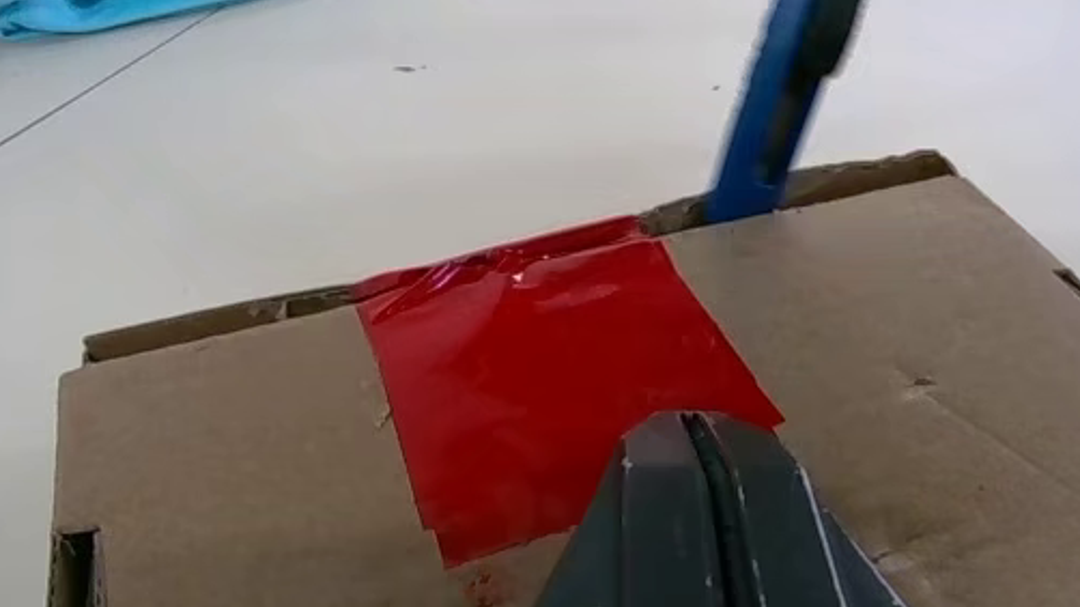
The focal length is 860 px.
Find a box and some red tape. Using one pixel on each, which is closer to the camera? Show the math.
Box: pixel (293, 593), depth ~ 9.3 cm
Red tape: pixel (528, 354), depth ~ 11.8 cm
Comparison: 9.3 < 11.8
Closer to the camera: box
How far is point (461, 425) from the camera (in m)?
0.110
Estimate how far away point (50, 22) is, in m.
0.314
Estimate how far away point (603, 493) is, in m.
0.088
